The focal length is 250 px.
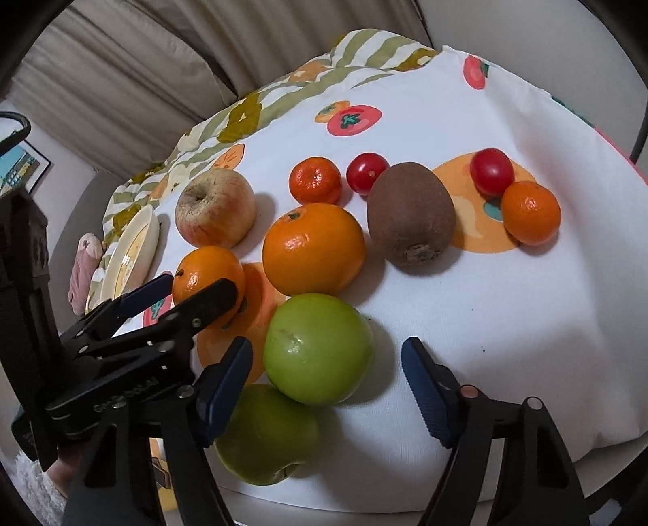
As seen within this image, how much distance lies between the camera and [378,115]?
207 millimetres

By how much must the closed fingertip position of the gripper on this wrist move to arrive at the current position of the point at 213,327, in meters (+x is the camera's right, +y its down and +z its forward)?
(-0.084, 0.001, 0.040)

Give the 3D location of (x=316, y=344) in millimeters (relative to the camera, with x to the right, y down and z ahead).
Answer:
(-3, 26, 93)

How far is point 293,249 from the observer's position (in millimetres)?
119

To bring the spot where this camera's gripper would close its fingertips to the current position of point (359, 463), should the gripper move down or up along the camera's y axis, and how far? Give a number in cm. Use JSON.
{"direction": "down", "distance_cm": 6.1}

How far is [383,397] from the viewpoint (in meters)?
0.113

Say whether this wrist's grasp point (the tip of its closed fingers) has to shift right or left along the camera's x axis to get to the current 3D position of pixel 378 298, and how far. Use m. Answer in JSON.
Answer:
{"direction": "right", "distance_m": 0.029}

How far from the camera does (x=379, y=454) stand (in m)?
0.100

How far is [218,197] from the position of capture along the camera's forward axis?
169mm

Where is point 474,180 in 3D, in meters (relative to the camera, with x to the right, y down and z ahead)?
(0.092, -0.060, 0.124)

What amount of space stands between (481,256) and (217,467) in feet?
0.738

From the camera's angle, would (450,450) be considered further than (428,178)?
No

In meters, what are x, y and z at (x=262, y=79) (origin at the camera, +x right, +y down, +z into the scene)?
(-0.320, -1.024, 0.958)

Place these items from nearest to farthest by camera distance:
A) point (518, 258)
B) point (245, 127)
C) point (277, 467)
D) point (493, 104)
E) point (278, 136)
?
1. point (277, 467)
2. point (518, 258)
3. point (493, 104)
4. point (278, 136)
5. point (245, 127)

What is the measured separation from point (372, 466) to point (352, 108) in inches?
12.42

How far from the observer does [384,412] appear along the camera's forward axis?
0.359ft

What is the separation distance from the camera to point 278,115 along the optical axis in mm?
674

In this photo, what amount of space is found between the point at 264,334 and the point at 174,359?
0.275 ft

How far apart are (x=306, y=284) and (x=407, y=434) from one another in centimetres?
9.1

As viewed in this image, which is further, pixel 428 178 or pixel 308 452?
pixel 428 178

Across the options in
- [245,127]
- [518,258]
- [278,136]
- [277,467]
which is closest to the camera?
[277,467]

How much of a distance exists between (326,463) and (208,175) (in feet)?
0.731

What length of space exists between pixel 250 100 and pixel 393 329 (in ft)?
3.348

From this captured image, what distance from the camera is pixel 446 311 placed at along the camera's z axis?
0.117 meters

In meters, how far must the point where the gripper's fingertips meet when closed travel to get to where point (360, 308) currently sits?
0.029

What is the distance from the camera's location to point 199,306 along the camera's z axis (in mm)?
116
